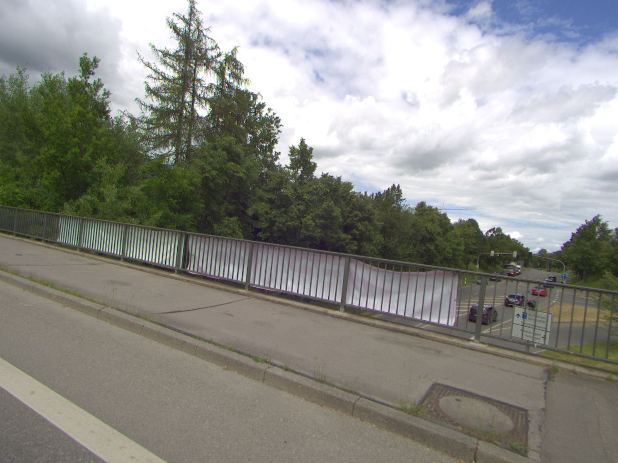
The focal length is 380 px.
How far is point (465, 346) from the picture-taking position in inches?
1093

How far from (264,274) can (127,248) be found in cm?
454

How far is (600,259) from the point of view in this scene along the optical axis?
7330 centimetres

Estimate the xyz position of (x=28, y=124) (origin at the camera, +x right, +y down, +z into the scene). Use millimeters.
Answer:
(-11972, -4396, 16194)

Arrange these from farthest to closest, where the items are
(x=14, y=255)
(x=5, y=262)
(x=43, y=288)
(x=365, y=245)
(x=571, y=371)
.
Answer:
(x=365, y=245) → (x=571, y=371) → (x=14, y=255) → (x=5, y=262) → (x=43, y=288)

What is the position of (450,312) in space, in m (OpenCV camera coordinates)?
(2.18, 1.20, 5.86)

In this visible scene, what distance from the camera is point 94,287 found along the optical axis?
697 cm

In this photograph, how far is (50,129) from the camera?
1638 cm

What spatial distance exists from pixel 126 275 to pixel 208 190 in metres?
12.3

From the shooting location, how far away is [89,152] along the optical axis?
1692cm

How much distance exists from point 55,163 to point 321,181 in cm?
1617

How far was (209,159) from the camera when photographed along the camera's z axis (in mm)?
20500

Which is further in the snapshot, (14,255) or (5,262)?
(14,255)

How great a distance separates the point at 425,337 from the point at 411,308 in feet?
79.7

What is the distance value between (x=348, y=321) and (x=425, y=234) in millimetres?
20841

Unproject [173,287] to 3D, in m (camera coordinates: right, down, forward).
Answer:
(-2.77, 1.11, 7.72)

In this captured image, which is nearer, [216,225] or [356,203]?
[216,225]

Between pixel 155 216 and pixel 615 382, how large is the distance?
79.8 feet

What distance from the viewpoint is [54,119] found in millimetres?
14879

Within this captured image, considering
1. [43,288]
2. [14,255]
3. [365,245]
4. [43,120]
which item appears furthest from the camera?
[365,245]

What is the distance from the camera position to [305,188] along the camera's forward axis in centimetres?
2803

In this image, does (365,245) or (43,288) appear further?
(365,245)

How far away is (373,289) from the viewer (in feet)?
21.7
